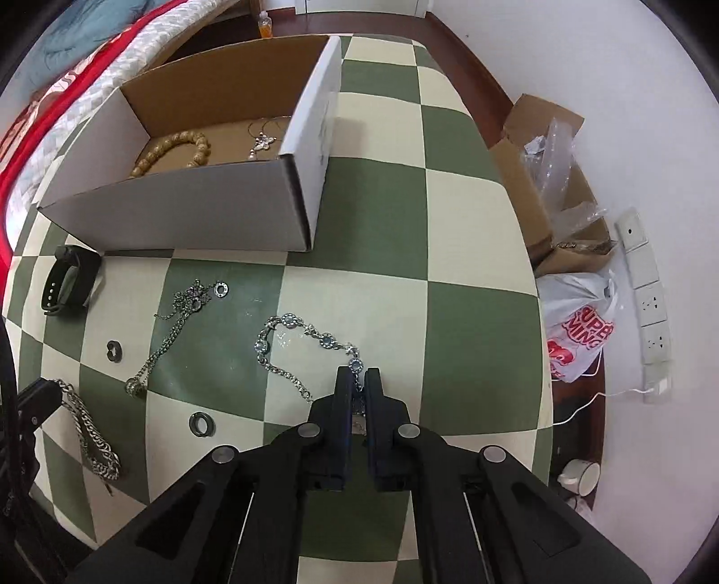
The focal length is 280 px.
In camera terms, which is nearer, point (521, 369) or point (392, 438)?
point (392, 438)

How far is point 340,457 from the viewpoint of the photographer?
0.072 m

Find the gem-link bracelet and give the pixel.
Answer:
[262, 347]

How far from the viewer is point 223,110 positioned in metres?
0.157

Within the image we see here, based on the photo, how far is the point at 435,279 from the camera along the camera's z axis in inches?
5.71

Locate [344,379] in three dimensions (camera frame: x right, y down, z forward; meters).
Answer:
(-0.005, 0.031, 0.112)

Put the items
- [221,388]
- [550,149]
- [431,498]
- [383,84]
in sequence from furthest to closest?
[550,149] > [383,84] > [221,388] > [431,498]

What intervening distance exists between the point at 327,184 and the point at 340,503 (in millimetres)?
179

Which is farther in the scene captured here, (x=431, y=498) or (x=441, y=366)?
(x=441, y=366)

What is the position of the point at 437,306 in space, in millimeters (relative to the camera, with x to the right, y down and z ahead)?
(42, 1, 141)

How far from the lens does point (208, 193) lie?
91 mm

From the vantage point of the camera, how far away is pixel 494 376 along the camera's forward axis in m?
0.133

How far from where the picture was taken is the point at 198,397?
0.123m

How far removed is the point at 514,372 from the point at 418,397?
0.193ft

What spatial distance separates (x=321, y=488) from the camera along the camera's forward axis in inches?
2.63

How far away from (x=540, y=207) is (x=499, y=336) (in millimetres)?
495

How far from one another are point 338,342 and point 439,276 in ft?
0.212

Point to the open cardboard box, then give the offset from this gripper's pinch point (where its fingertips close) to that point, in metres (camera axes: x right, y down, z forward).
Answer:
(188, 211), offset (-0.077, -0.079, -0.027)

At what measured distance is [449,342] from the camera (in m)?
0.137

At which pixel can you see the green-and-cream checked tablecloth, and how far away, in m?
[472, 251], 0.151 m
